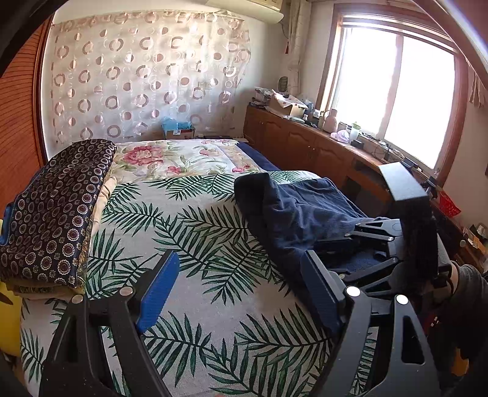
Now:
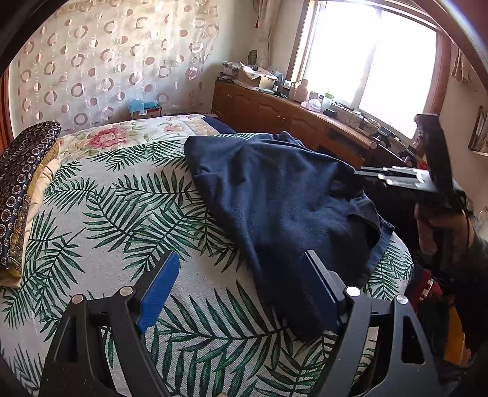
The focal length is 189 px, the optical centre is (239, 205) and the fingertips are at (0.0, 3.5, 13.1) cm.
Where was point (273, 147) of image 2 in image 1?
[316, 194]
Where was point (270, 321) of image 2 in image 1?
[319, 332]
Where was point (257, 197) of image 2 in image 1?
[304, 238]
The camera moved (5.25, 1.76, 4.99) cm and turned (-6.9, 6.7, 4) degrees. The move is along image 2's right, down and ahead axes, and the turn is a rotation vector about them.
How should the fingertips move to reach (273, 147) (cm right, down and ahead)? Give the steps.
In image 1: (316, 194)
Lens distortion: too large to triangulate
Depth by eye: about 30.4 cm
Right of the camera: about 5.8 cm
Down from the camera: about -9.7 cm
From the fingertips = (right, down, depth) - fingertips = (5.8, -9.7, 30.4) - (0.0, 3.5, 13.1) = (5.8, -13.2, 17.3) cm
Between the fingers? no
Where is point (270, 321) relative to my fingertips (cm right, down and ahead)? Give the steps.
In image 1: (319, 332)
Lens distortion: too large to triangulate
Depth by eye: about 13.9 cm
Right of the camera: about 2.7 cm
Down from the camera: about 10.0 cm
From the fingertips = (right, down, depth) - fingertips = (2.7, 10.0, 13.9) - (0.0, 3.5, 13.1) = (2.7, 6.5, 0.8) cm
Between the fingers? no
